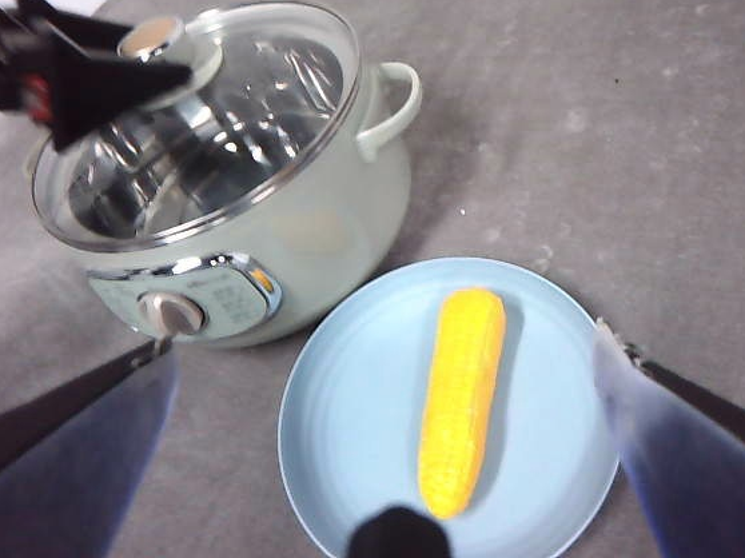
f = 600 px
1. Quick one: lateral offset from the jaws to the corn?
right by 40 mm
2. How far forward must the end effector still travel before its fingertips draw even with the corn?
157 mm
3. wrist view, fingers at the corn, up or down?
down
